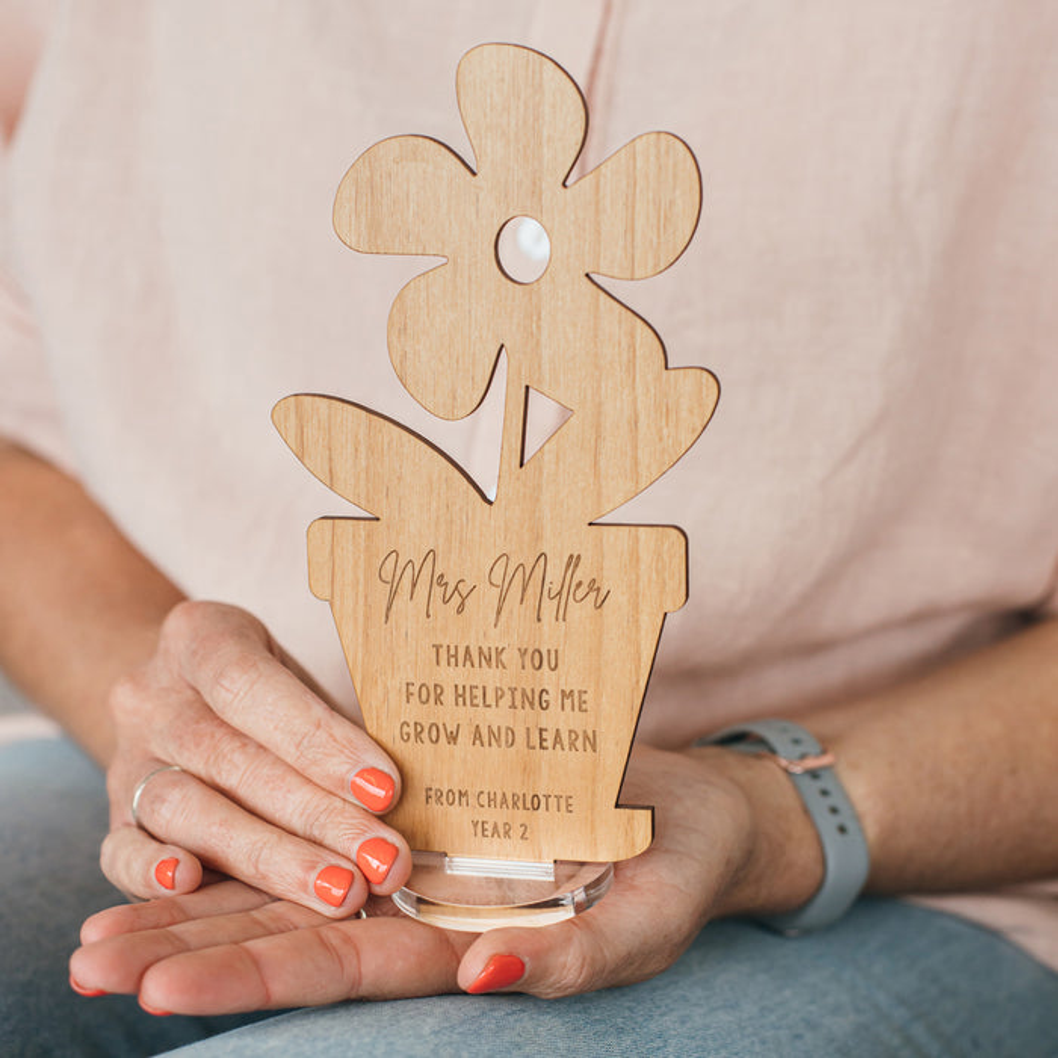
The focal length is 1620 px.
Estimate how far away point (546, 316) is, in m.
0.378
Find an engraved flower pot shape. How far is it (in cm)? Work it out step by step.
Position in the image: (522, 566)
Edges: (498, 856), (522, 52)
Size in the image = √((522 − 498)² + (856 − 52)²) = 804 px
True size ≈ 19.0 cm
Depth = focal length × true size ÷ size in the image = 1620 × 19.0 ÷ 804 = 38.3 cm
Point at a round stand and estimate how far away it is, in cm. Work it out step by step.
Position in the image: (499, 890)
Edges: (393, 895), (608, 887)
Size in the image = √((608 − 393)² + (895 − 887)²) = 215 px
True size ≈ 5.1 cm
Depth = focal length × true size ÷ size in the image = 1620 × 5.1 ÷ 215 = 38.4 cm
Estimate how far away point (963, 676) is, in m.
0.508
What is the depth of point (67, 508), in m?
0.595
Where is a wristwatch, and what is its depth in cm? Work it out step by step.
Position in the image: (819, 810)
Edges: (776, 720), (844, 913)
Size in the image = √((844 − 776)² + (913 − 720)²) = 205 px
True size ≈ 5.8 cm
Depth = focal length × true size ÷ size in the image = 1620 × 5.8 ÷ 205 = 45.8 cm
